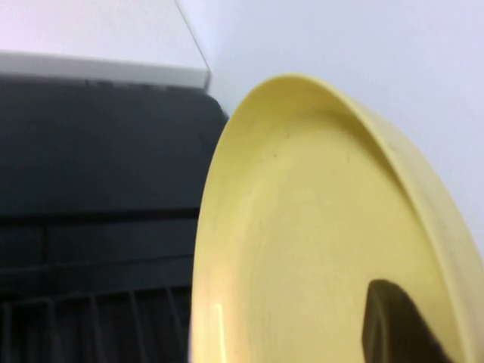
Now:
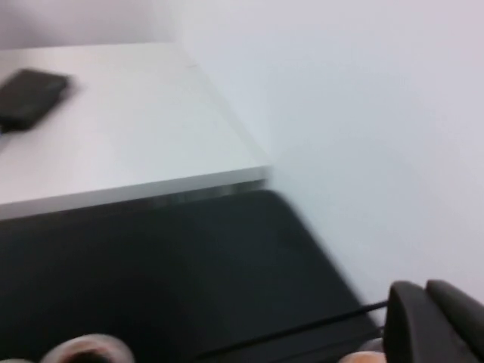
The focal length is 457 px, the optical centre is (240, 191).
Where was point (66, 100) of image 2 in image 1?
out of view
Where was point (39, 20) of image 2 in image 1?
out of view
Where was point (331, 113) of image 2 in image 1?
out of view
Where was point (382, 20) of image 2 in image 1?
out of view
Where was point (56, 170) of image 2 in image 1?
out of view
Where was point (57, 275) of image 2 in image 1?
out of view
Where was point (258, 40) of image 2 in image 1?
out of view
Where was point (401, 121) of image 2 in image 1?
out of view
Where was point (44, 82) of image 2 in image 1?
out of view
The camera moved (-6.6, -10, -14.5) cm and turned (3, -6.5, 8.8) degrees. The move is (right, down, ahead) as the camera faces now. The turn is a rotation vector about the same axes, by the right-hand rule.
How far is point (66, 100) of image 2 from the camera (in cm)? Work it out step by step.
Same point in image 1: out of view, so can't triangulate
Estimated depth ≈ 92.2 cm
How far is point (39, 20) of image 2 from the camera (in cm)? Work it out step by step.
Same point in image 1: out of view, so can't triangulate
Estimated depth ≈ 115.1 cm
